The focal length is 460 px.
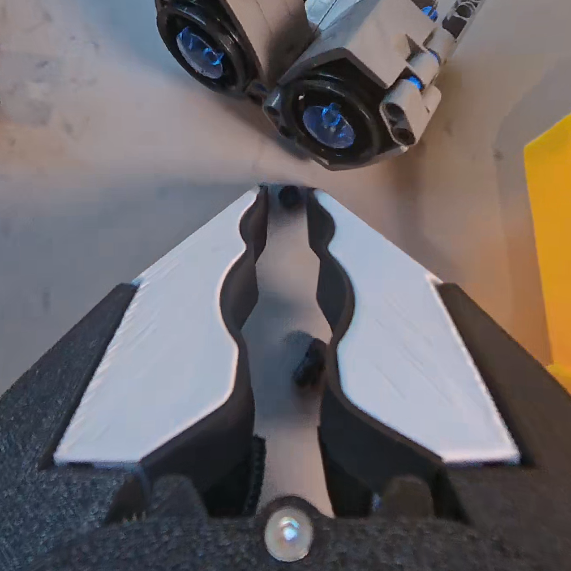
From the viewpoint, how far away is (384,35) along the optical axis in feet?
0.34

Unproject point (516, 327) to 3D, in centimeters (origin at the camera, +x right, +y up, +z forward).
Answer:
(7.8, -1.3, 15.4)

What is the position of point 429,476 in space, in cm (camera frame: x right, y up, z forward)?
(2.0, -2.5, 6.6)

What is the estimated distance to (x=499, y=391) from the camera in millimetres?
74

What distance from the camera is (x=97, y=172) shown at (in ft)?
0.51

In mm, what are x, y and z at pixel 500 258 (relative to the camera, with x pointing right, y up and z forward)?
(73, 11, 153)

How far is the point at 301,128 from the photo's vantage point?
0.13 meters

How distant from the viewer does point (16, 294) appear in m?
0.16

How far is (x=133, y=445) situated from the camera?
2.68 inches

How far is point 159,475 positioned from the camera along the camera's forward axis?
0.07 m

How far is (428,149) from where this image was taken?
15.2 centimetres

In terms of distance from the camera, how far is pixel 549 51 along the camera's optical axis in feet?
0.49
